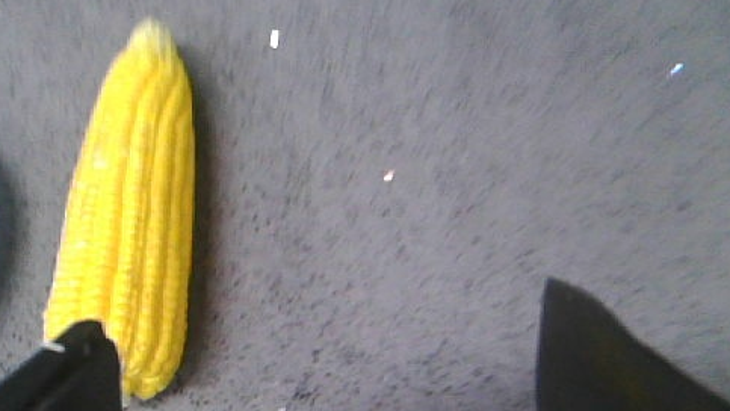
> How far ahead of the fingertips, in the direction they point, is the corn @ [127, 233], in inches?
6.0 inches
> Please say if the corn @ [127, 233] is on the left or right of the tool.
Left
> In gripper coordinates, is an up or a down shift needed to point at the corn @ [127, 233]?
Down
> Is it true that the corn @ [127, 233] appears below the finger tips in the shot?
No
